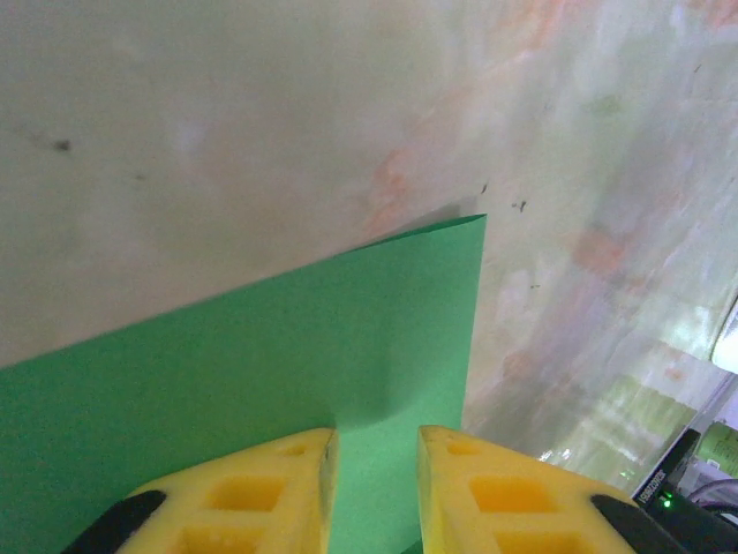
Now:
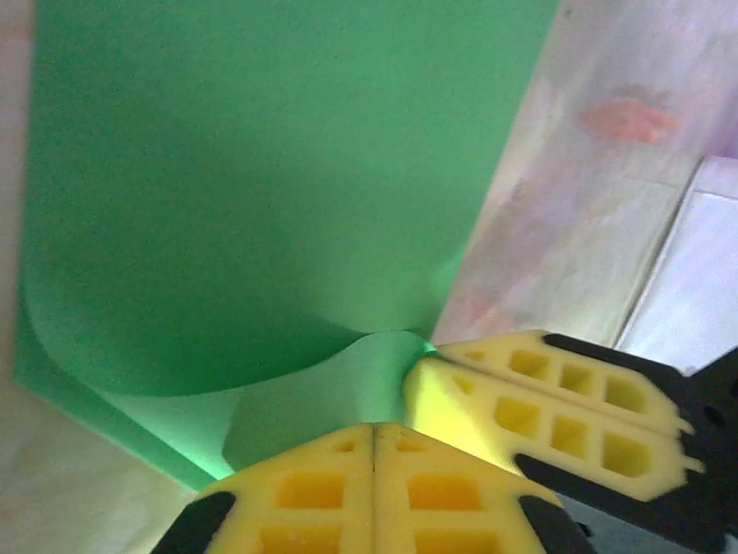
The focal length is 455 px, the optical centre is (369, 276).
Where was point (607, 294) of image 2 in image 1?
[699, 294]
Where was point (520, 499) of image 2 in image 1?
on the gripper
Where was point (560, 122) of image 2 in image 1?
[553, 274]
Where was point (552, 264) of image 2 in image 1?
[592, 354]
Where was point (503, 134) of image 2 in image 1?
[465, 357]
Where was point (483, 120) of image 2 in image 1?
[431, 376]
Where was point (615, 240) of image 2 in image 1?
[695, 254]
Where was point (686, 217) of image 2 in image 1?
out of view
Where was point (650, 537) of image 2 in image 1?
out of view
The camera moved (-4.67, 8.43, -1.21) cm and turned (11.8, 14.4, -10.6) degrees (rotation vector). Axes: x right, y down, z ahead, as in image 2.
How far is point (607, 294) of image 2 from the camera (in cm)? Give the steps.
In image 1: (699, 294)
Lens distortion: small
Corrected for the turn = (699, 294) rotated by (-11.8, -14.4, 10.6) degrees = (542, 427)
Parallax in y = 427 - 294 = 133 px
Pixels from centre = 427 - 276 = 151 px
Depth = (focal length * move down - pixels from centre * move ahead) / parallax = (455 * 8.43 - 151 * (-1.21)) / 133 = (3835.65 - (-182.71)) / 133 = 4018.36 / 133 = 30.2 cm
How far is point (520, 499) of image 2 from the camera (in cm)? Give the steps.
In image 1: it moves with the camera, so can't triangulate
Estimated depth ≈ 6.1 cm
